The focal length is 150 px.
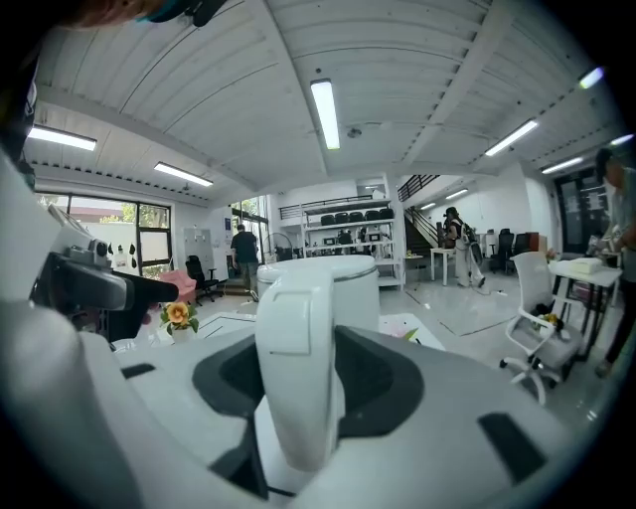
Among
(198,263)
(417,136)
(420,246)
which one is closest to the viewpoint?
(417,136)

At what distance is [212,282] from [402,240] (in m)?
4.596

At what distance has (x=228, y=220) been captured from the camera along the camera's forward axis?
4.744 m

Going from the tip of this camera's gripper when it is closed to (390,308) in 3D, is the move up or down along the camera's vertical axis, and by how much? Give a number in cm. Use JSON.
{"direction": "down", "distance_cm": 77.0}

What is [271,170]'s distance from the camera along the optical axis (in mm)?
3047

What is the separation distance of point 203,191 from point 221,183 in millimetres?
724

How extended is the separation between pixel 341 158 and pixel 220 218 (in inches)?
159.63

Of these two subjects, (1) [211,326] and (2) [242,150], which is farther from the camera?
(2) [242,150]

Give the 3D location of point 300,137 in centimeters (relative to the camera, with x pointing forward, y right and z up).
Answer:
(207.4, -16.7, 189.1)

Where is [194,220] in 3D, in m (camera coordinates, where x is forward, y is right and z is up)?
(3.593, -3.320, 0.968)

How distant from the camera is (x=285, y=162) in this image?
109.88 inches

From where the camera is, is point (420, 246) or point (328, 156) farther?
point (420, 246)

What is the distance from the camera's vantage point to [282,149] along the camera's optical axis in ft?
7.711

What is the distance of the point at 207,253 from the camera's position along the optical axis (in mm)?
3826

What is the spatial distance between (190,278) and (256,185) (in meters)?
2.848

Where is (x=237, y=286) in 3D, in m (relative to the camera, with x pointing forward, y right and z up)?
(3.681, -1.947, -0.862)

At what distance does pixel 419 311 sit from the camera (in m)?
1.751

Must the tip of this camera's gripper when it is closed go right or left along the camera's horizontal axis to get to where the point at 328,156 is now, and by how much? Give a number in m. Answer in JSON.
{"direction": "right", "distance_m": 0.361}

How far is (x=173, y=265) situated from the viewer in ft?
10.253

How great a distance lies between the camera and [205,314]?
2.361 meters

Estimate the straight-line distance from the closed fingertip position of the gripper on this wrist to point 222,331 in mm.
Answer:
499

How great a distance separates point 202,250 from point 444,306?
5.466 m

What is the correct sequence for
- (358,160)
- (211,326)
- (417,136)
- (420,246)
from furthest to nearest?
(420,246) > (358,160) > (417,136) > (211,326)

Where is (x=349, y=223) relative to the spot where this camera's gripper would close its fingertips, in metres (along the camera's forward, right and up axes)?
(2.813, 0.775, 0.674)

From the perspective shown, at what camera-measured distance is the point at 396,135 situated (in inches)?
78.51

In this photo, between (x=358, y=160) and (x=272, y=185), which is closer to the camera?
(x=358, y=160)

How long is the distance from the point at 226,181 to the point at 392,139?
12.017 ft
